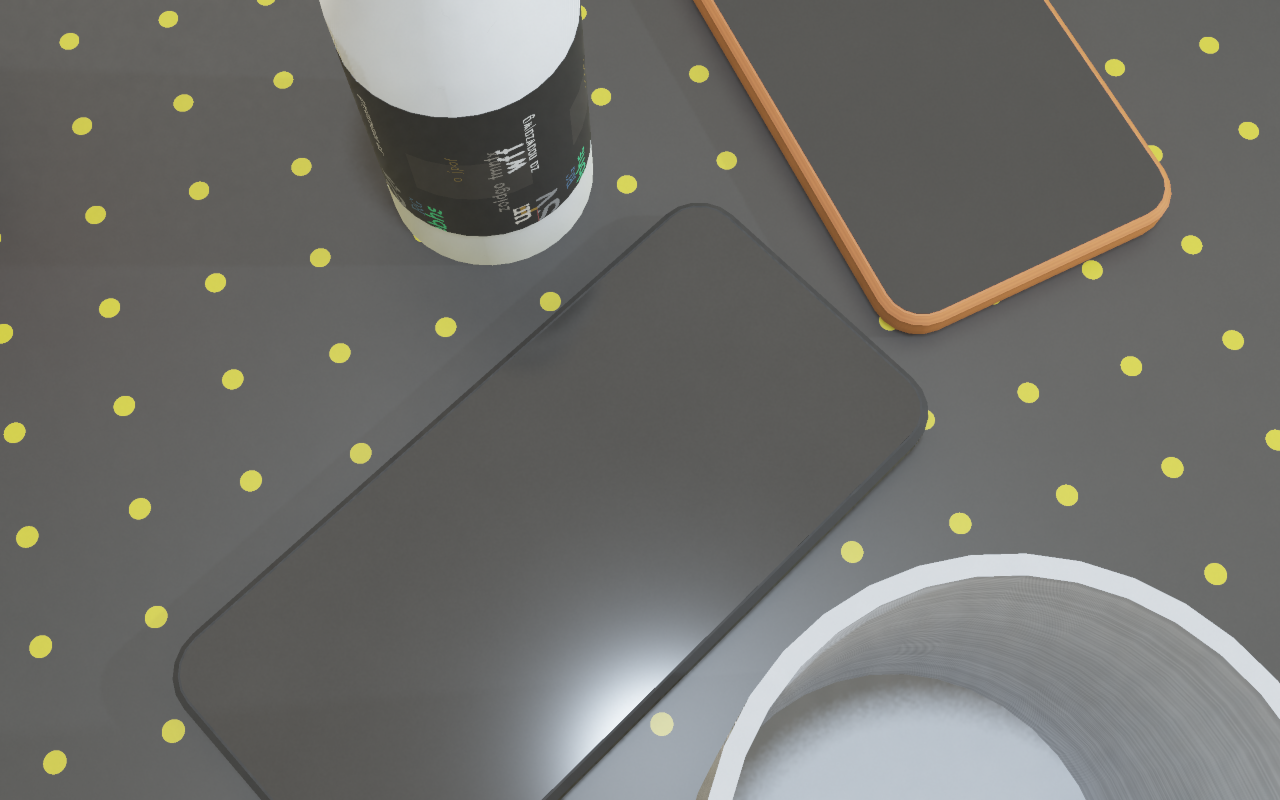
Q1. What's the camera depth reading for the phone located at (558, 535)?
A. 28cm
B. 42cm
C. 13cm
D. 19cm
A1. A.

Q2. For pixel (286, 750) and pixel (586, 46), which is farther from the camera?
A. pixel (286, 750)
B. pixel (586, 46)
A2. B.

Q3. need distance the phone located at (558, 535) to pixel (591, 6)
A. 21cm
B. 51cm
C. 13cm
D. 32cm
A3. C.

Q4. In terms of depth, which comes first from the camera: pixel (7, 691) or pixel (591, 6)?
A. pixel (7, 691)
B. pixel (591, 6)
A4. A.

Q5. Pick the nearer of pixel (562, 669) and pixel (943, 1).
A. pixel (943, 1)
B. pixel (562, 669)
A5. B.

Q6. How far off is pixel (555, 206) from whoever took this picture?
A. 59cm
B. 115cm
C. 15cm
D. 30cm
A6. D.

